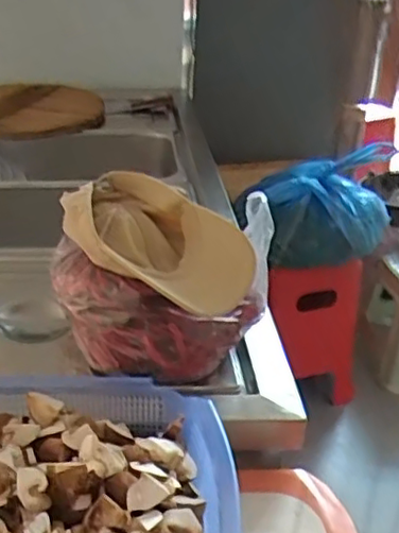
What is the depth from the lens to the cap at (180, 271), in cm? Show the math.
Edges: (64, 193), (252, 286)
Real size parallel to the image plane ≈ 25.8 cm
Size in pixels = sqrt((252 - 64)^2 + (286 - 193)^2) = 210 px
Focal length ≈ 670 px
Depth = focal length * real size / size in pixels = 670 * 25.8 / 210 = 82.3 cm
